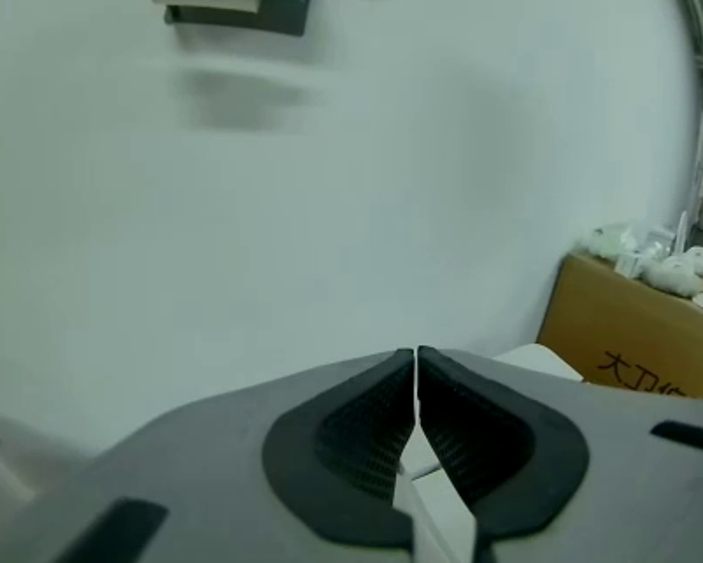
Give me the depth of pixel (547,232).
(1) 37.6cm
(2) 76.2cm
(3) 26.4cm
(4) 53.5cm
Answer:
(4)
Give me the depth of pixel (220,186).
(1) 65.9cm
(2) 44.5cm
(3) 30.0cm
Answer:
(3)
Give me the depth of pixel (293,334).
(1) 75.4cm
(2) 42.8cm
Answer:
(2)
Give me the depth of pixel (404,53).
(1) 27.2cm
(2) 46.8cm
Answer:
(1)
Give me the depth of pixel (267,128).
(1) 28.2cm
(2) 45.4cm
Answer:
(1)
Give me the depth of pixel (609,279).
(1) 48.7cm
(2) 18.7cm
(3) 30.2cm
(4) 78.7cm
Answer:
(1)
